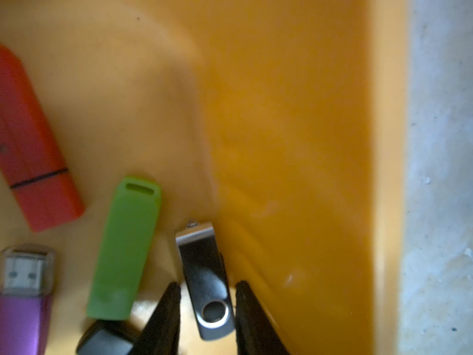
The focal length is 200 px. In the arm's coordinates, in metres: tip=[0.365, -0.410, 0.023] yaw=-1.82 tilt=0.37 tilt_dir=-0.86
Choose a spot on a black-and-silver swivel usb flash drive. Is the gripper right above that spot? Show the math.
Black-and-silver swivel usb flash drive: pixel (203, 270)
Where the gripper would land: (214, 290)
Offset right in the image ≈ -0.005 m
Offset up in the image ≈ 0.013 m
Image right, in the arm's axes = (cos(yaw), sin(yaw)) = (cos(-1.82), sin(-1.82)) = (-0.247, -0.969)
Image up, in the arm's axes = (-sin(yaw), cos(yaw)) = (0.969, -0.247)
Move = offset right × image right + offset up × image up = -0.005 × (-0.247, -0.969) + 0.013 × (0.969, -0.247) = (0.014, 0.002) m
Goal = tip + move = (0.365, -0.410) + (0.014, 0.002) = (0.379, -0.408) m
Length of the move = √(0.014² + 0.002²) = 0.014 m
Lined up (within 0.02 m)? 0.014 < 0.02, so yes
